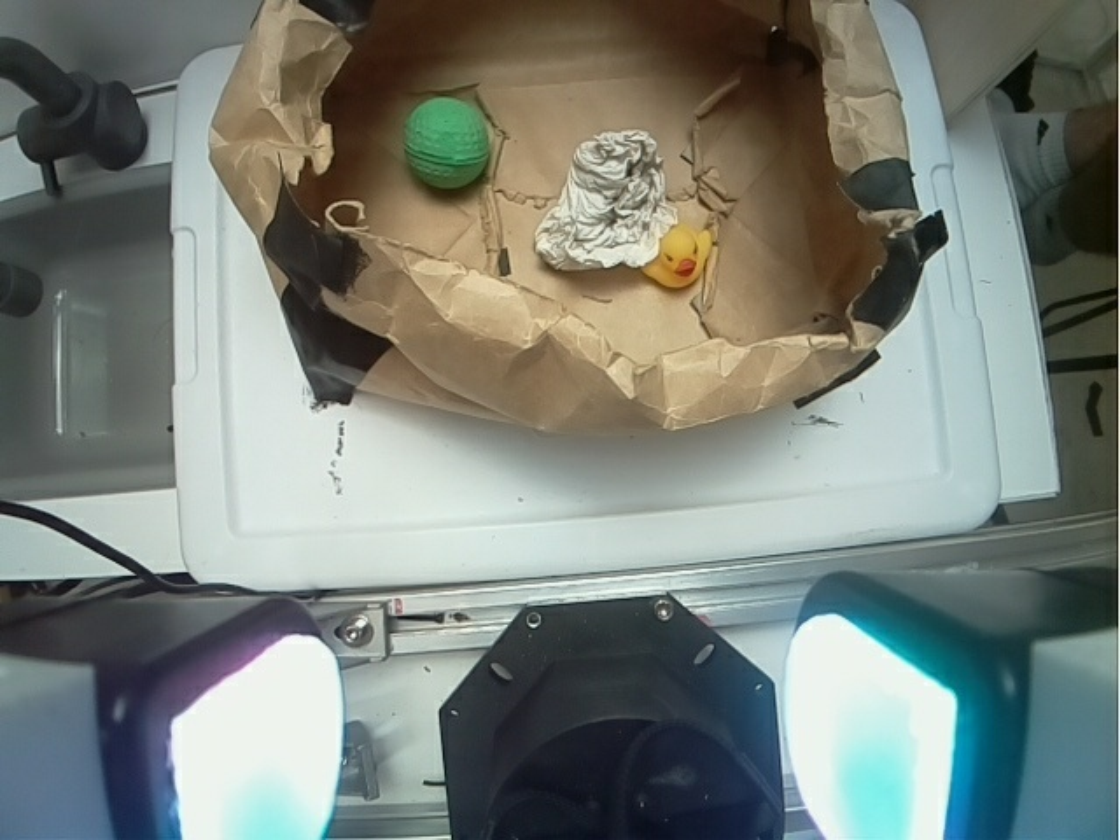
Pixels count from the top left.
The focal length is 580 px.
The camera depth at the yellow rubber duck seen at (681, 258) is 0.269 m.
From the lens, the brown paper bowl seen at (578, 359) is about 0.167 m away.
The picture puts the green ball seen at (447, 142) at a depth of 0.259 m.
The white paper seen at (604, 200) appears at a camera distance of 0.270 m.
